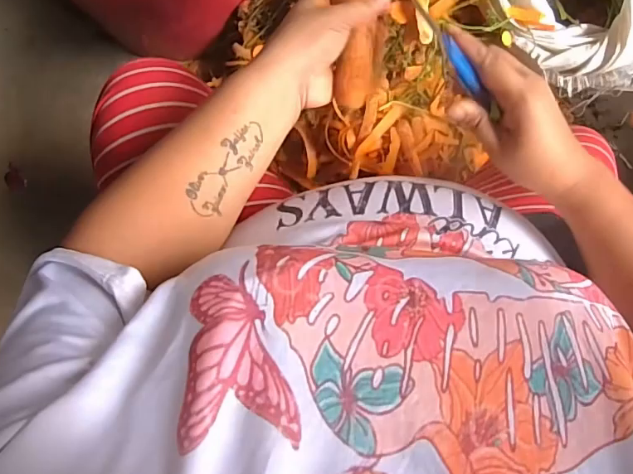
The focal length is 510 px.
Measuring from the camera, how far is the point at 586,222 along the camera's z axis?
359mm

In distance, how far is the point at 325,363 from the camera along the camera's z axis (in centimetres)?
24.6

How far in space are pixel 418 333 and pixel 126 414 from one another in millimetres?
150

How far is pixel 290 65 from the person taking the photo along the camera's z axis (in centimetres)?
37.2

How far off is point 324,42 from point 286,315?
223 millimetres

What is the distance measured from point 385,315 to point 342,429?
70 mm

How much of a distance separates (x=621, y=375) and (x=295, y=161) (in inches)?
26.28

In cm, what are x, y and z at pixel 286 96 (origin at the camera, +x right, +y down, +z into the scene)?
(-2.3, -10.8, 38.3)

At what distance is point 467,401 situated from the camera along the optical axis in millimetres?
230

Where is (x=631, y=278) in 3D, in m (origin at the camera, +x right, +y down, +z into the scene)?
(0.246, 0.044, 0.350)

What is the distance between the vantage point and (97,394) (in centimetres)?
22.5

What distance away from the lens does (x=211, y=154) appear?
36.6cm

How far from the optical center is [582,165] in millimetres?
351

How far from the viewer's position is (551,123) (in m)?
0.343

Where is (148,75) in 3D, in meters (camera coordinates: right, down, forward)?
(-0.170, -0.154, 0.470)

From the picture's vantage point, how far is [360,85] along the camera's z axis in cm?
40.2
